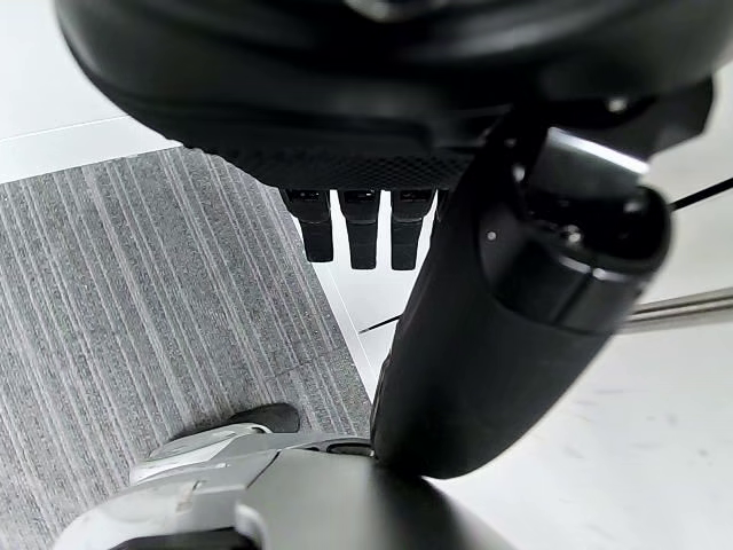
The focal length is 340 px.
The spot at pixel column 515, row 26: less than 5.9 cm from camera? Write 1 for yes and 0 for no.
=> 1
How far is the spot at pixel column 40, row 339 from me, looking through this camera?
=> 47.7 cm
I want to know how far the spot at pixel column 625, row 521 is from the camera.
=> 18.4 cm
